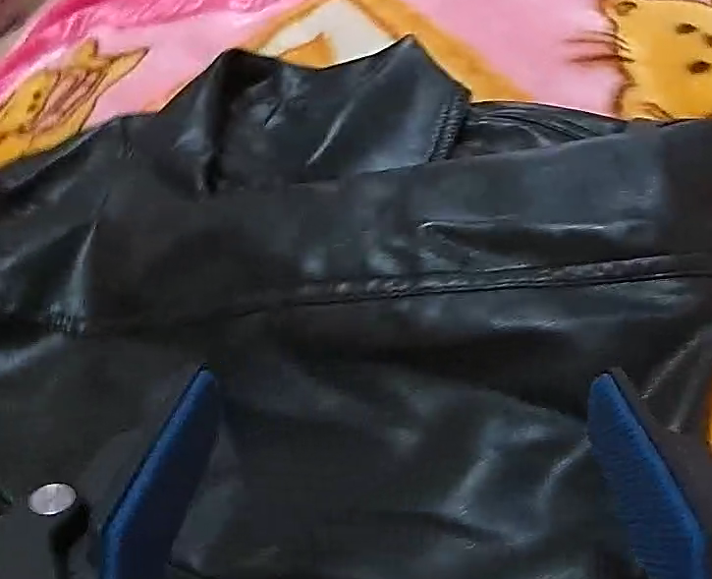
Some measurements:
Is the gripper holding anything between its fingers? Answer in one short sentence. No, the gripper's fingers are open and not gripping anything.
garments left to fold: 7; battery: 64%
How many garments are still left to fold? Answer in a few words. 7 garments
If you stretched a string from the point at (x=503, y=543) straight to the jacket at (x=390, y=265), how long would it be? 9.7 cm.
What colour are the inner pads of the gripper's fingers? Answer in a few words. Dark blue
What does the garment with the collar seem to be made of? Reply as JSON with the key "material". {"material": "leather or imitation leather"}
